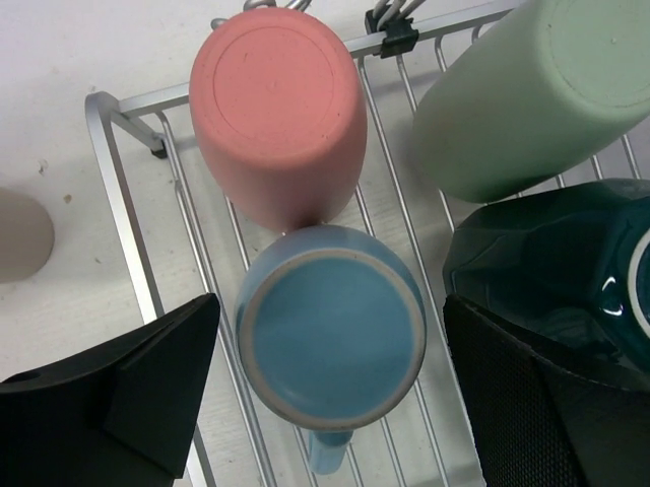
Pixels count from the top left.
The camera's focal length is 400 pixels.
Which of the pink cup or the light blue mug sits with a smaller gap to the image's upper border?

The pink cup.

Which half of the photo could you skip when looking for the part of the dish rack at [107, 112], right or left?

Right.

Swinging the camera left or right: which one points it more at the dish rack at [107, 112]?

Left.

